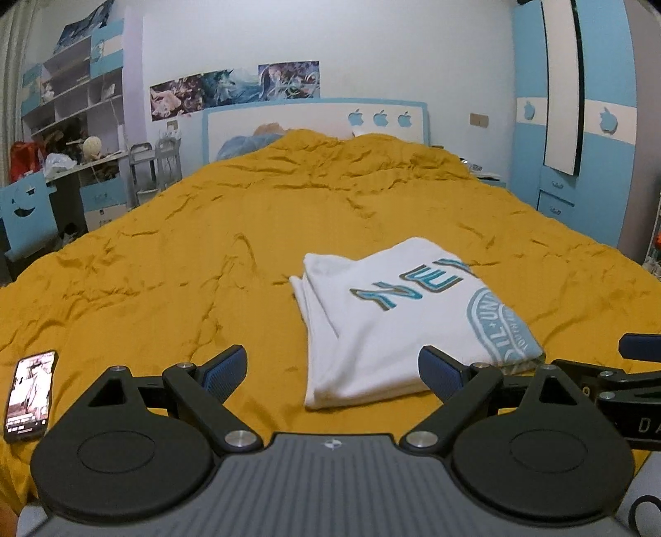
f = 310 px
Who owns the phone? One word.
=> Unknown
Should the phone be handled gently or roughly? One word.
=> Gently
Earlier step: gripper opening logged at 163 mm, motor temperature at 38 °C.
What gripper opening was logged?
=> The logged gripper opening was 163 mm.
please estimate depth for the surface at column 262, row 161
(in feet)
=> Approximately 4.8ft.
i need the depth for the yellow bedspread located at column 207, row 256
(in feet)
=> Approximately 1.9ft.
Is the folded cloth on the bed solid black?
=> No, the folded cloth is white with blue designs on it.
